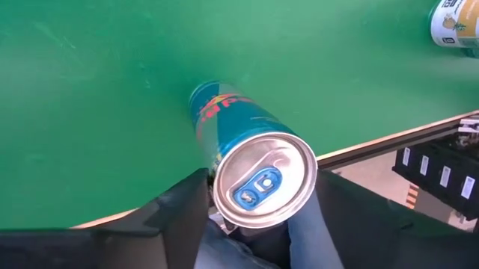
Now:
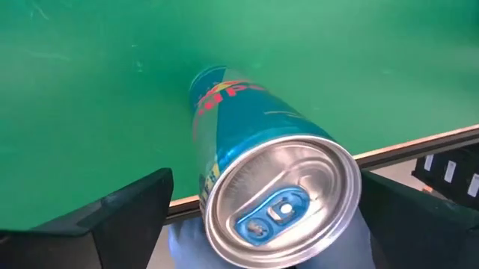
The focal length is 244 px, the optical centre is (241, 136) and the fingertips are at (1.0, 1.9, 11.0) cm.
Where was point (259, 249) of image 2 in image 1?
[250, 214]
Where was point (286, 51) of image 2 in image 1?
[269, 66]
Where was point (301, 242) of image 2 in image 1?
[278, 209]
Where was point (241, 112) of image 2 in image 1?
[233, 118]
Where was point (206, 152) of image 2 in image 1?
[212, 145]
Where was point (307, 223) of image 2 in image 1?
[282, 195]
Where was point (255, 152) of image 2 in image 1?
[244, 144]
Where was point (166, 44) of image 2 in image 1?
[169, 65]
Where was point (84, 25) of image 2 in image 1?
[102, 52]
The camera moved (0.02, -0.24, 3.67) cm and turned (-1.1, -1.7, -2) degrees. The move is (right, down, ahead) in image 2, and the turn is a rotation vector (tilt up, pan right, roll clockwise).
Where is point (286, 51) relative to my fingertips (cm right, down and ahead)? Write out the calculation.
Match in image 1: (269, 66)
Lens distortion: small
Corrected for the turn = (269, 66) rotated by (1.1, 1.7, 2) degrees = (279, 62)
Parallax in y = 62 - 51 = 11 px
Pixels from centre = 62 - 136 = -74 px
Depth = (focal length * move down - pixels from centre * move ahead) / parallax = (244 * (-0.24) - (-74) * 3.67) / 11 = (-58.56 - (-271.58)) / 11 = 213.02 / 11 = 19.4 cm
Right of the camera = (x - centre x) * depth / focal length = (286 - 241) * 19.4 / 244 = 3.6 cm
Down from the camera = (y - centre y) * depth / focal length = (51 - 136) * 19.4 / 244 = -6.8 cm
Offset = (right, down, depth) - fingertips = (3.6, -6.8, 19.4) - (1.0, 1.9, 11.0) = (2.6, -8.7, 8.4) cm
Between the fingers? no
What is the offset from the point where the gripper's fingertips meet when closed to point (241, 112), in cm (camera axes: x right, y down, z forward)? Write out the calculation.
Match in image 1: (233, 118)
Lens distortion: small
Corrected for the turn = (233, 118) rotated by (1.1, 1.7, 2) degrees = (241, 113)
Parallax in y = 113 - 112 = 1 px, too small to triangulate
Depth by eye: about 9.6 cm
Right of the camera = (x - centre x) * depth / focal length = (241 - 241) * 9.6 / 244 = 0.0 cm
Down from the camera = (y - centre y) * depth / focal length = (112 - 136) * 9.6 / 244 = -0.9 cm
Offset = (right, down, depth) - fingertips = (0.0, -0.9, 9.6) - (1.0, 1.9, 11.0) = (-1.0, -2.8, -1.4) cm
Between the fingers? no
